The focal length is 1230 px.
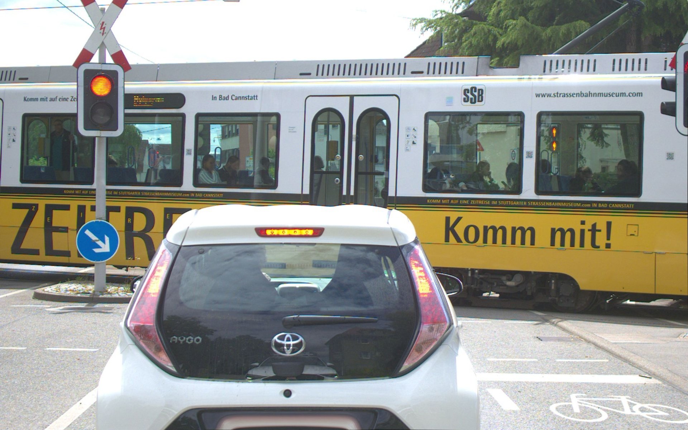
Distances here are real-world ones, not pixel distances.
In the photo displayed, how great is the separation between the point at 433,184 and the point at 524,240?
1.67 m

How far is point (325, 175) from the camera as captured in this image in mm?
18728

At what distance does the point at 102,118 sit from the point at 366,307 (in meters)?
12.5

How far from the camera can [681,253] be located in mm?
16853

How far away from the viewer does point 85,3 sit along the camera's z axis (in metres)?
16.8

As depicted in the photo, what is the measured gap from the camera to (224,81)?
19763mm

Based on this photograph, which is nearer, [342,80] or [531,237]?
[531,237]

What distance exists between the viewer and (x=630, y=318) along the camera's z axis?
17.2 metres

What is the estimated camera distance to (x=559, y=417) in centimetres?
859

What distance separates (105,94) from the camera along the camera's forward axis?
55.6ft

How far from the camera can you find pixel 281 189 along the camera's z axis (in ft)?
62.3

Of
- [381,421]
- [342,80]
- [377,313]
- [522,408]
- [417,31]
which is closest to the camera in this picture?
[381,421]

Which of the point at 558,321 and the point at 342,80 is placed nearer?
the point at 558,321

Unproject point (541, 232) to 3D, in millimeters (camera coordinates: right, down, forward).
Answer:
(2808, 304, 17279)

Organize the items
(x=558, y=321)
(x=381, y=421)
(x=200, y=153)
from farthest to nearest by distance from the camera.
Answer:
(x=200, y=153), (x=558, y=321), (x=381, y=421)

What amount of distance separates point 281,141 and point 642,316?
19.8 ft

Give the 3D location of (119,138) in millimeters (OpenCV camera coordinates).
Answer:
(-3078, -989, 17020)

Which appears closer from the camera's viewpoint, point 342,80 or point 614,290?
point 614,290

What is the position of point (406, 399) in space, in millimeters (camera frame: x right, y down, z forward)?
(264, 758, 4967)

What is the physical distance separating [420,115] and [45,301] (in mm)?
6006

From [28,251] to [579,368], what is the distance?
40.0 ft

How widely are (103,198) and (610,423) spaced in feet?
43.7

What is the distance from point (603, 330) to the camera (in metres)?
14.8
